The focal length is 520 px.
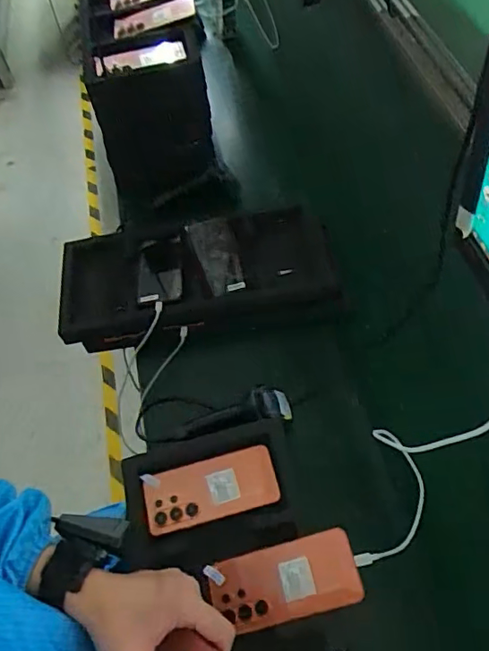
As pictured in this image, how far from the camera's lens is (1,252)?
202.7 cm

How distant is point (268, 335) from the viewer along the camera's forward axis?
2.925ft

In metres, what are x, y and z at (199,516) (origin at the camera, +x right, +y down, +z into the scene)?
(-0.057, 0.241, 0.653)

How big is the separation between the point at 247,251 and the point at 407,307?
0.312 meters

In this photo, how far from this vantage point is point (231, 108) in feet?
6.155

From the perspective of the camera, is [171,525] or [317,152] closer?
[171,525]

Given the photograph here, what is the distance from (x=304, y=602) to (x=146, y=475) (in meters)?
0.248

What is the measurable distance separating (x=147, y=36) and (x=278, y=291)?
0.594 meters

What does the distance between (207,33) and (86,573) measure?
4.963ft

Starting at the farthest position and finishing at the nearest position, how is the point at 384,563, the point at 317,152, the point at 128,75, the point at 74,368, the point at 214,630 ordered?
1. the point at 317,152
2. the point at 74,368
3. the point at 128,75
4. the point at 384,563
5. the point at 214,630

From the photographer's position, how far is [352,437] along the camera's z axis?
31.81 inches

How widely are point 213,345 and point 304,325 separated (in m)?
0.162

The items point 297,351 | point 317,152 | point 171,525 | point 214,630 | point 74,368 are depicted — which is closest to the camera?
point 214,630

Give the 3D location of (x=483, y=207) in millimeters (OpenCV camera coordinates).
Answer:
(185, -92, 401)

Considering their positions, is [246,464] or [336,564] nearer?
[336,564]

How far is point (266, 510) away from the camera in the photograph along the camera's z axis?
644 mm

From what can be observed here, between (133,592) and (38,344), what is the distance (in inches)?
55.85

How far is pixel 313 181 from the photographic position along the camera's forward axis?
85.52 inches

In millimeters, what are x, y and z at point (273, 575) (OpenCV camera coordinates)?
(34, 289, 597)

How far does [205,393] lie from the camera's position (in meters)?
0.873

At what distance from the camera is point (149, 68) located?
962mm

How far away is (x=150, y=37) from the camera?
1.039 meters

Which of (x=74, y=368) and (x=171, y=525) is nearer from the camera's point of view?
(x=171, y=525)
